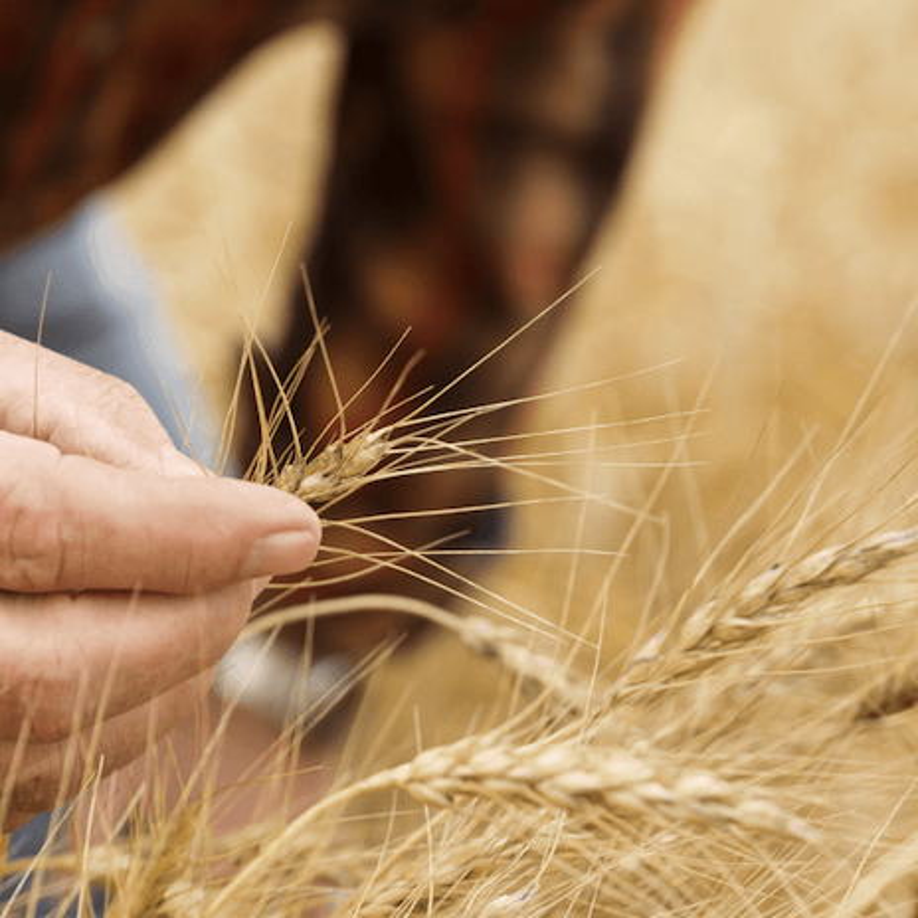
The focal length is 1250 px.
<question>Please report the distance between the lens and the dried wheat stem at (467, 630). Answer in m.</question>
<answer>About 0.228 meters from the camera.</answer>
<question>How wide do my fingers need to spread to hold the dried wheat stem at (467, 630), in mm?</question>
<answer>About 3 millimeters.</answer>
